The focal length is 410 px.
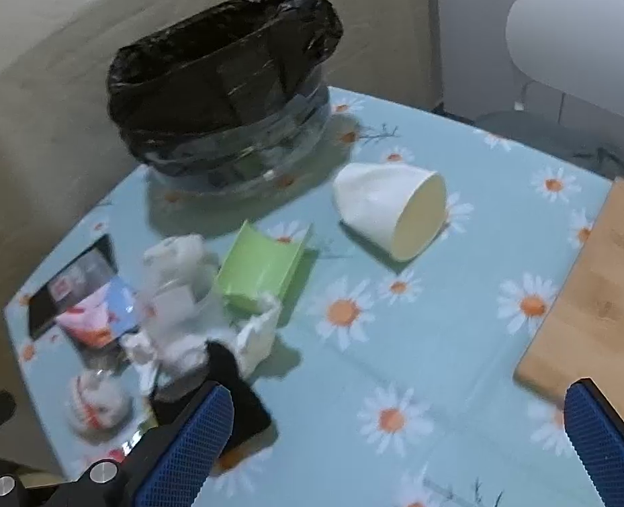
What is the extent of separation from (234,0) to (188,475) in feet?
1.810

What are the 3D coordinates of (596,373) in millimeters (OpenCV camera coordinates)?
(202, 88, 238)

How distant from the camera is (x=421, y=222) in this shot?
35.2 centimetres

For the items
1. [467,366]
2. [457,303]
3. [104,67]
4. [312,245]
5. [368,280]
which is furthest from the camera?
[104,67]

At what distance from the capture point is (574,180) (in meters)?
0.372

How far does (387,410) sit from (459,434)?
2.24 inches

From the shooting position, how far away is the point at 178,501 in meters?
0.079

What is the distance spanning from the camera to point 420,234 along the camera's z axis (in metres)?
0.358

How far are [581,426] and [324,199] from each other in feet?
1.251

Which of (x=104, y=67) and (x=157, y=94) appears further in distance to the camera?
(x=104, y=67)

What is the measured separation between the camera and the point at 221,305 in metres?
0.366

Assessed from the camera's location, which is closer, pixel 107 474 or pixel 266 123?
pixel 107 474

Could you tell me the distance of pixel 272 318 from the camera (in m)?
0.330

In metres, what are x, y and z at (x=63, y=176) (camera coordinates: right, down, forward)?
(-0.394, -0.120, 0.555)

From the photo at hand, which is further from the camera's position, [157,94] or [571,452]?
[157,94]

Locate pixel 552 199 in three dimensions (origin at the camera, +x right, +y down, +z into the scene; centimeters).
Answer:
(24.0, -5.8, 36.5)

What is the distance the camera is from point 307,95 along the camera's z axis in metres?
0.406

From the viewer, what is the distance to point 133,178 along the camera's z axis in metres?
0.594

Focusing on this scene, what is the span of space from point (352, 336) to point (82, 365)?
0.306 metres

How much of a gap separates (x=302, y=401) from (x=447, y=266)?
0.559 ft

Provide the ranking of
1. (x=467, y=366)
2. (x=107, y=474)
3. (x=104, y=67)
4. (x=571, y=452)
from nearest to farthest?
(x=107, y=474)
(x=571, y=452)
(x=467, y=366)
(x=104, y=67)

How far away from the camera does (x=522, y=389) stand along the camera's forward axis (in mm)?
266

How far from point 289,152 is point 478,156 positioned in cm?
20.9
